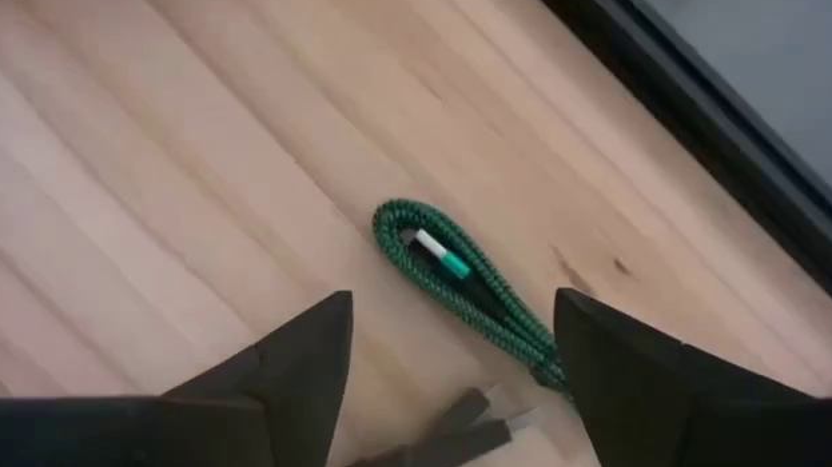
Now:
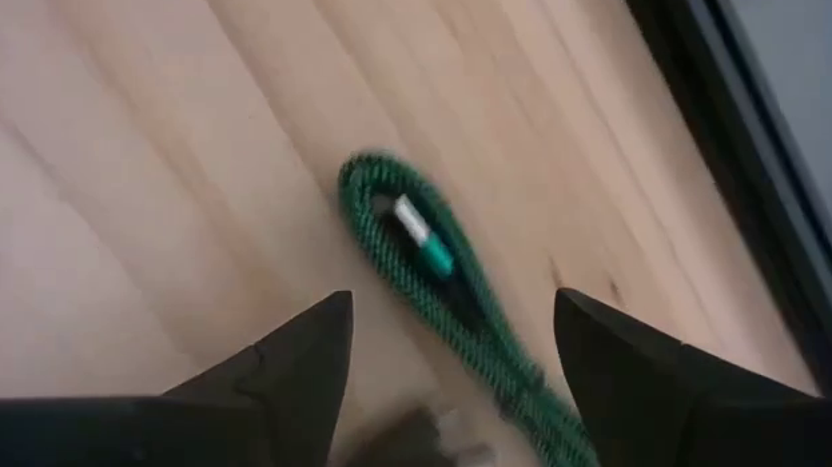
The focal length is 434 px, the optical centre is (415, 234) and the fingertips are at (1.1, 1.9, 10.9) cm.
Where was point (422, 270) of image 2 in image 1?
[445, 275]
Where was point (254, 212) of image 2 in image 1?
[317, 260]
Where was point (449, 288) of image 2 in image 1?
[469, 286]
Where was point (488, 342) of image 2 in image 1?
[507, 322]
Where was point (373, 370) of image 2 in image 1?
[423, 358]
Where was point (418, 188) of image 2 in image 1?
[435, 220]
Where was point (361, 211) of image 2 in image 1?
[393, 244]
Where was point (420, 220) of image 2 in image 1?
[438, 243]
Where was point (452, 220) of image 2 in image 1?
[464, 237]
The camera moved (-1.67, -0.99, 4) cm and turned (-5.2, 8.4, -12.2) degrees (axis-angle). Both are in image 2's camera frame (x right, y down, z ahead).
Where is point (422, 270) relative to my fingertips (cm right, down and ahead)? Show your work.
Same point in image 1: (445, 275)
Lens distortion: small
Corrected for the turn = (445, 275) rotated by (5.2, -8.4, 12.2) degrees = (377, 234)
Shift in x = 377 − 422 = -45 px
Pixels from centre = 377 − 415 = -38 px
Depth = (focal length × move right − pixels from centre × move ahead) ÷ shift = (434 × (-1.67) − (-38) × 4) ÷ (-45) = (-724.78 − (-152)) ÷ (-45) = -572.78 ÷ (-45) = 12.7 cm
Right of the camera = (x − centre x) × depth ÷ focal length = (422 − 415) × 12.7 ÷ 434 = 0.2 cm
Down from the camera = (y − centre y) × depth ÷ focal length = (270 − 234) × 12.7 ÷ 434 = 1.1 cm
Offset = (right, down, depth) − fingertips = (0.2, 1.1, 12.7) − (1.1, 1.9, 10.9) = (-0.9, -0.8, 1.8) cm
Between the fingers? no
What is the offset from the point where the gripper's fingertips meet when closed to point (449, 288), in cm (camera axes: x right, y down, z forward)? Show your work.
Same point in image 1: (469, 286)
Lens distortion: small
Corrected for the turn = (469, 286) rotated by (5.2, -8.4, 12.2) degrees = (397, 250)
Shift in x = 397 − 449 = -52 px
Pixels from centre = 397 − 415 = -18 px
Depth = (focal length × move right − pixels from centre × move ahead) ÷ shift = (434 × (-1.67) − (-18) × 4) ÷ (-52) = (-724.78 − (-72)) ÷ (-52) = -652.78 ÷ (-52) = 12.6 cm
Right of the camera = (x − centre x) × depth ÷ focal length = (449 − 415) × 12.6 ÷ 434 = 1.0 cm
Down from the camera = (y − centre y) × depth ÷ focal length = (288 − 234) × 12.6 ÷ 434 = 1.6 cm
Offset = (right, down, depth) − fingertips = (1.0, 1.6, 12.6) − (1.1, 1.9, 10.9) = (-0.1, -0.3, 1.7) cm
Between the fingers? no
